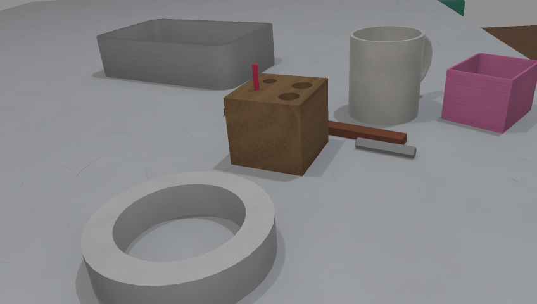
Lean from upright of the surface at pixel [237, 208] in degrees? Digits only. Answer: 0
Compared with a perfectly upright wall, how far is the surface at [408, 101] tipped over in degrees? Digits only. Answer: 0
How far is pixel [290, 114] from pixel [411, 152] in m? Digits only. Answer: 0.104
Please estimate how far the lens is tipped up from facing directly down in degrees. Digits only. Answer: 63
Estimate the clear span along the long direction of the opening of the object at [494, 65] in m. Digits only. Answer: 0.063
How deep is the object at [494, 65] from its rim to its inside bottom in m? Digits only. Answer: 0.045
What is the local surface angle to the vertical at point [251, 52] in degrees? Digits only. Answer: 0
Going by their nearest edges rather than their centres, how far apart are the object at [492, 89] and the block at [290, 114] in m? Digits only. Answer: 0.115
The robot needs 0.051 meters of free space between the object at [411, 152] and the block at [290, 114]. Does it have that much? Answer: No
